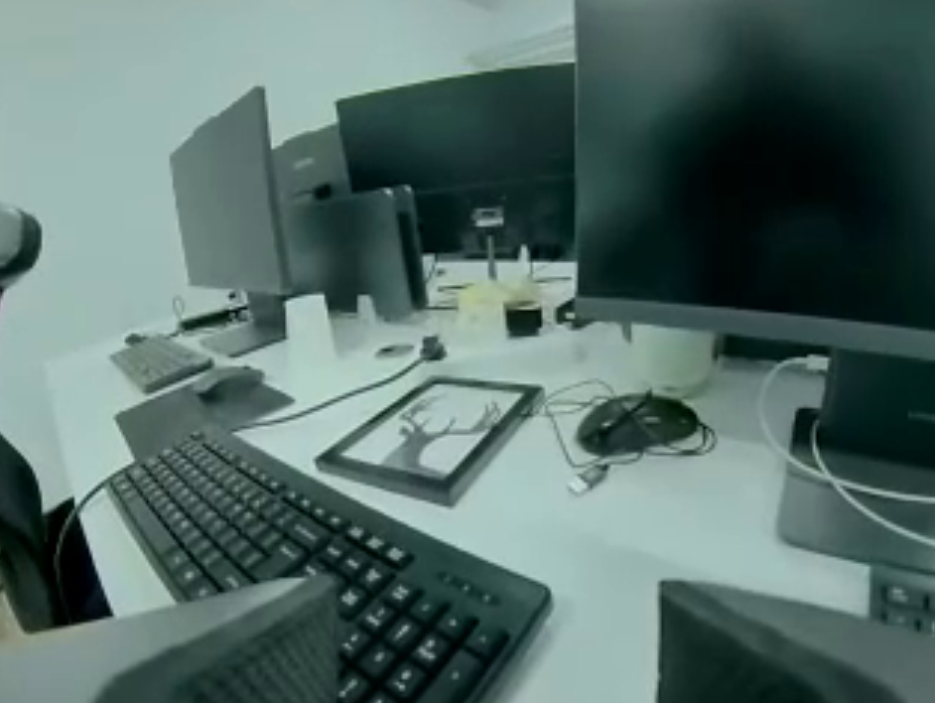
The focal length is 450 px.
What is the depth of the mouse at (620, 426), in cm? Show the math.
Physical size ≈ 10.6 cm
Endpoints: (576, 437), (692, 410)
Size in pixels = √((692 − 576)² + (437 − 410)²) = 119 px
Depth = focal length × physical size / size in pixels = 450 × 10.6 / 119 = 40.1 cm
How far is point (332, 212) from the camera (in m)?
0.845
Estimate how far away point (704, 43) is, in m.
0.238
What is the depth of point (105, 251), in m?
1.454
